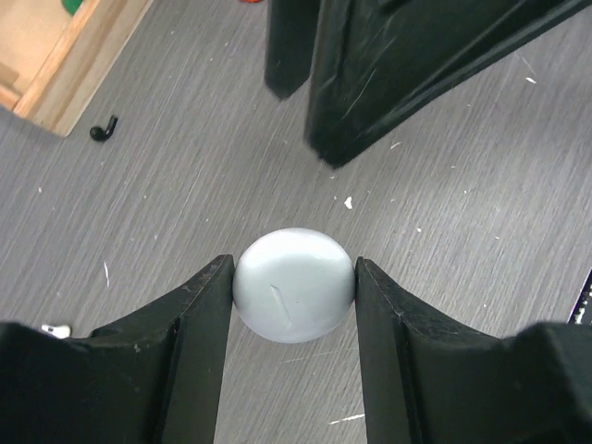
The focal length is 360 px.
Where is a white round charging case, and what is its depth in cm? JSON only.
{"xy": [294, 286], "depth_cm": 13.3}
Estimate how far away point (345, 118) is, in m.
0.08
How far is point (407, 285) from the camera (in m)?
0.30
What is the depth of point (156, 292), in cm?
33.4
